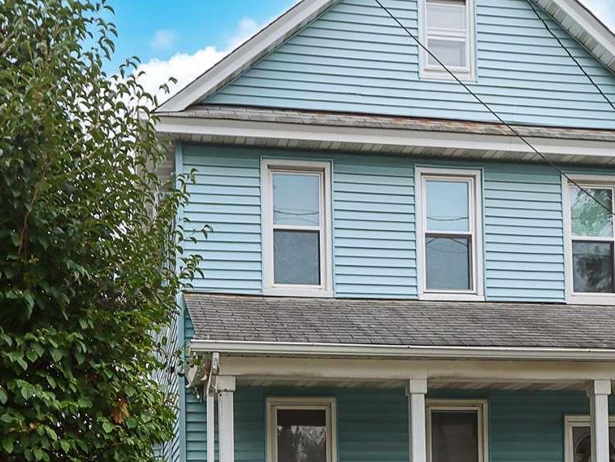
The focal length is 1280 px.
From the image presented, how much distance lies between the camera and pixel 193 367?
13.8 m

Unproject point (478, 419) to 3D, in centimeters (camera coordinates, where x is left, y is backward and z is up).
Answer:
(-205, -1527, -226)

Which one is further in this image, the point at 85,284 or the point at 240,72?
the point at 240,72

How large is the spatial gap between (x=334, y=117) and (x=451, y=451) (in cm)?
425

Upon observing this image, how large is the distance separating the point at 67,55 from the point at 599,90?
389 inches

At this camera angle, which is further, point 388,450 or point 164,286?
point 388,450

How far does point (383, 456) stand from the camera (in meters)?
15.0

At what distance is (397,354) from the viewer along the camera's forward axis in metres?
12.9

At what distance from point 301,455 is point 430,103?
4647 mm

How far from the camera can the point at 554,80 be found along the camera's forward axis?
53.8ft

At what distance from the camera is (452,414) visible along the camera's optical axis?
602 inches

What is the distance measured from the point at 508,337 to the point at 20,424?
738 cm

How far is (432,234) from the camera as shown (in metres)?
15.8

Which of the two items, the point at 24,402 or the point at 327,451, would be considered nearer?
the point at 24,402

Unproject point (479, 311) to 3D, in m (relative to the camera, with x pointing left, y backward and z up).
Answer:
(-2.01, -14.90, -0.94)

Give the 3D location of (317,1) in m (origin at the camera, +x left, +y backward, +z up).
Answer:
(-0.14, -15.89, 2.76)

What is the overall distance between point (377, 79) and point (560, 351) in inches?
182

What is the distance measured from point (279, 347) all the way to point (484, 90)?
5.27 meters

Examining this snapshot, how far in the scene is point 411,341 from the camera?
13.1m

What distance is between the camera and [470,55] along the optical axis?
53.7 feet

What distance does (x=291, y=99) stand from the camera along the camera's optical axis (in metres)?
15.9
